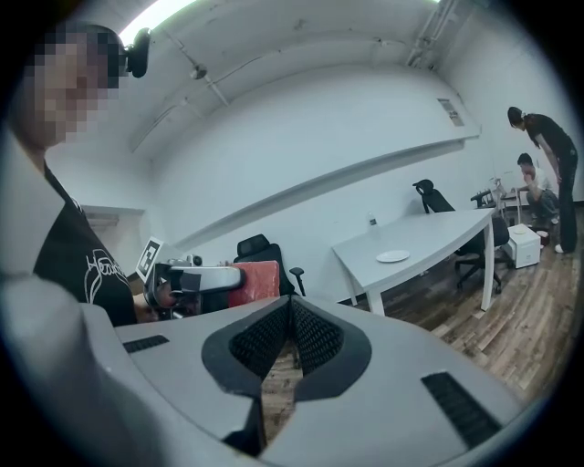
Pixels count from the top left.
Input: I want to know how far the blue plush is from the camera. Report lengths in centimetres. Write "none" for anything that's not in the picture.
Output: none
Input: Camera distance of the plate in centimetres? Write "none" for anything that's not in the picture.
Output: About 59 cm.
